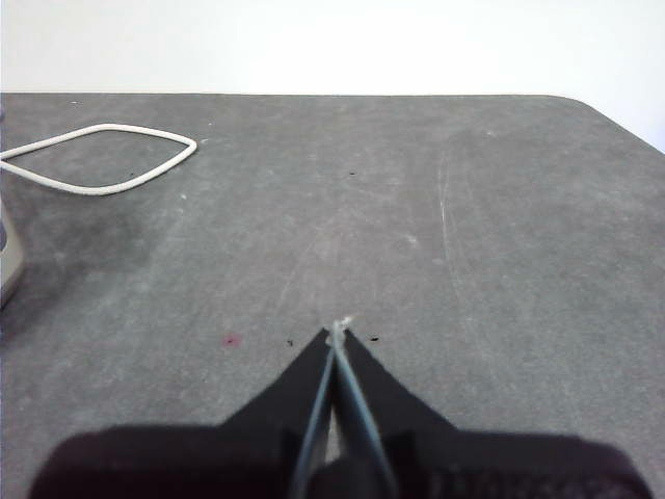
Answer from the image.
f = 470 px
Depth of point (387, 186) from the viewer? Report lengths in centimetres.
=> Approx. 46.9 cm
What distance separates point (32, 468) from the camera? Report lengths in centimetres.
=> Approx. 21.7 cm
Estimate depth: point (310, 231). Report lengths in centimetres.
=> Approx. 39.6 cm
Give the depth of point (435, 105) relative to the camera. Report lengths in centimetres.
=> Approx. 69.3 cm
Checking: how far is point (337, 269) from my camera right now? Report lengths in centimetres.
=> Approx. 35.2 cm
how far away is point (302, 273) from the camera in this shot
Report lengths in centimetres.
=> Approx. 34.7 cm
